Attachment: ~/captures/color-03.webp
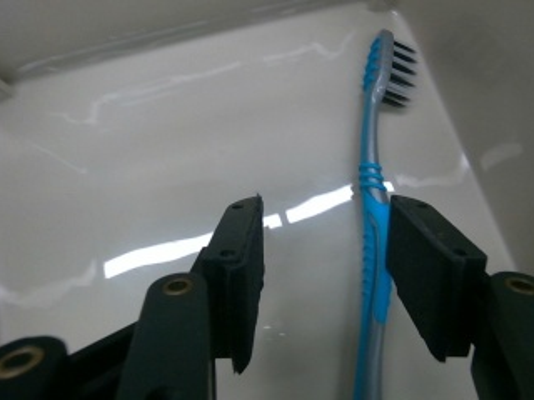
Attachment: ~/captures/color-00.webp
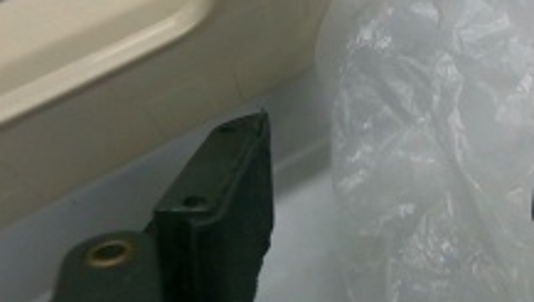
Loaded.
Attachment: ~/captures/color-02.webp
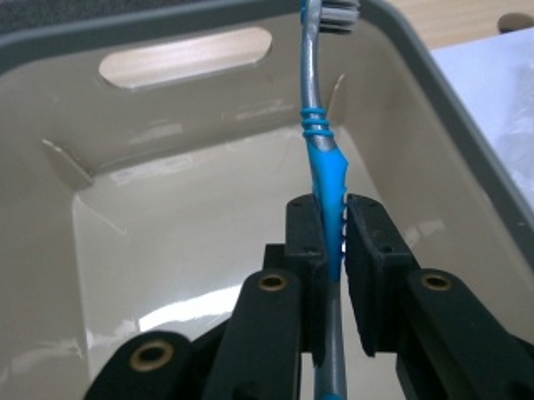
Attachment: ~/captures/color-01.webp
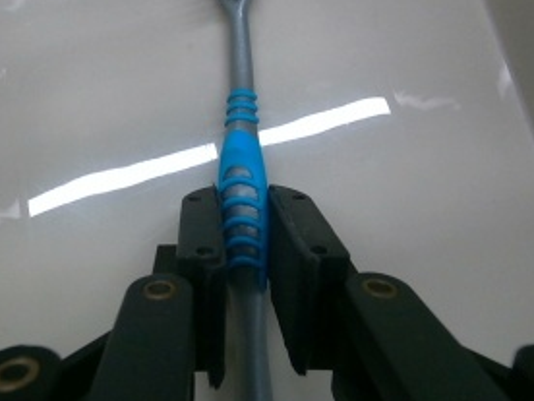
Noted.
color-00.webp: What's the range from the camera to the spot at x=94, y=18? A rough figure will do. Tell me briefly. Somewhere near 19 cm.
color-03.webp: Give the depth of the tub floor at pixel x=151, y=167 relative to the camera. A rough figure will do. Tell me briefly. 14 cm.
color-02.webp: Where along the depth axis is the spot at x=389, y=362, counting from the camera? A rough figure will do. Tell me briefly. Somewhere near 18 cm.
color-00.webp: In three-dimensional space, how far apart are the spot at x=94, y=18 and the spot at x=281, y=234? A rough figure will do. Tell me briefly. 10 cm
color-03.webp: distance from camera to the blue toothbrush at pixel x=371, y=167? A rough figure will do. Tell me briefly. Roughly 13 cm.
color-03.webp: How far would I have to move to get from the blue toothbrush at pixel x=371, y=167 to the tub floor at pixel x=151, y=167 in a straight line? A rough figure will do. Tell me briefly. Approximately 8 cm.
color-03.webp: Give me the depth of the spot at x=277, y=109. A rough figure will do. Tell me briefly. It's roughly 14 cm from the lens.
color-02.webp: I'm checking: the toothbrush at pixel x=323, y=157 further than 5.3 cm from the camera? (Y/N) Y
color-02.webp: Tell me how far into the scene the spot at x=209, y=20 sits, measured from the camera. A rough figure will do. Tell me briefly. That's 16 cm.
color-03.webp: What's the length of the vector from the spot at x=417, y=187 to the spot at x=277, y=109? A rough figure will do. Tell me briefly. Roughly 6 cm in a straight line.
